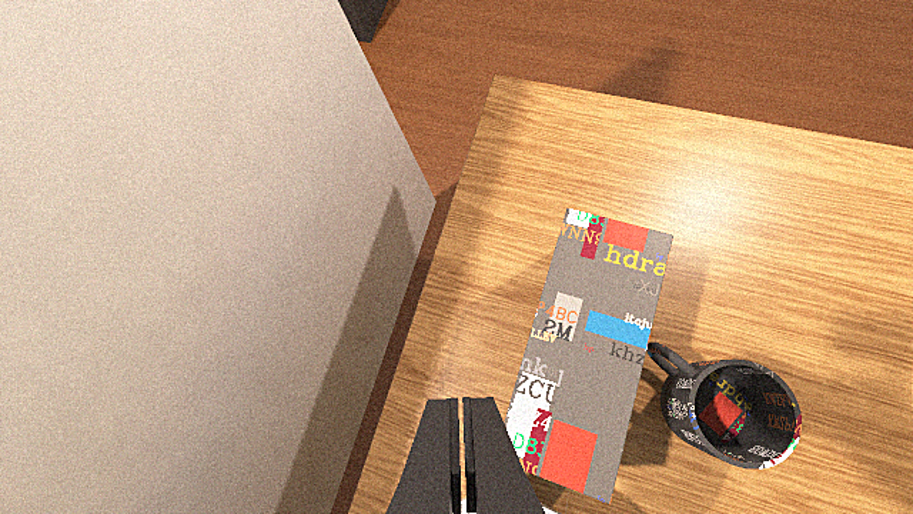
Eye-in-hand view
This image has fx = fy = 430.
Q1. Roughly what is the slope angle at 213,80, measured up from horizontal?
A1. about 90 degrees

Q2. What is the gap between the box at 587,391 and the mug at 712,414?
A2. about 22 mm

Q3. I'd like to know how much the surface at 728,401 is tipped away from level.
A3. about 0 degrees

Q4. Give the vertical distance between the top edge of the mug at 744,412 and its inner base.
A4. about 79 mm

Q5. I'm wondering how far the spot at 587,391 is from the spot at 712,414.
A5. about 195 mm

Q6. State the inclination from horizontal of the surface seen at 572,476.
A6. about 0 degrees

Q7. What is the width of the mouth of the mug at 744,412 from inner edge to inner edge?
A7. about 78 mm

